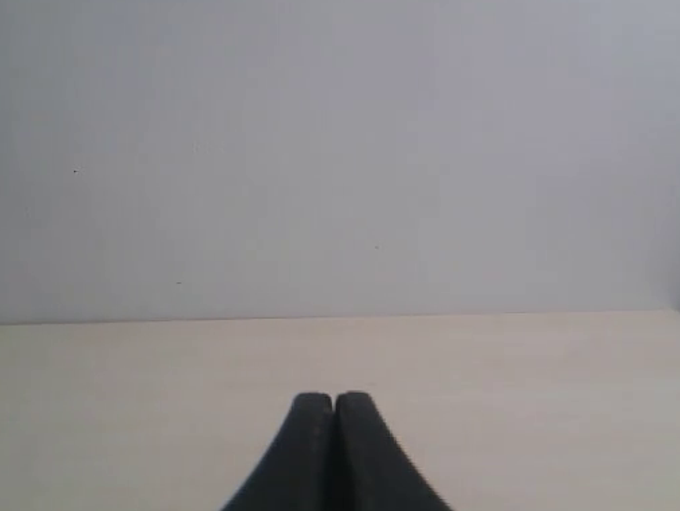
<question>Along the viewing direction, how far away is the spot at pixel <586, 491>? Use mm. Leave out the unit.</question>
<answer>446</answer>
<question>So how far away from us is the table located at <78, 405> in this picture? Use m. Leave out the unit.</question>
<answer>0.542</answer>
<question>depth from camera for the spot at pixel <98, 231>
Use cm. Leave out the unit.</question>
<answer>66.1</answer>
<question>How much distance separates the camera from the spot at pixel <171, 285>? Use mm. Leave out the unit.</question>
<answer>687</answer>
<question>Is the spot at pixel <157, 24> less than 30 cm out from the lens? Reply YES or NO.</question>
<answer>NO</answer>
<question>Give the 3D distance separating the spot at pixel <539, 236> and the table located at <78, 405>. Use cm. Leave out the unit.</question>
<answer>46.4</answer>
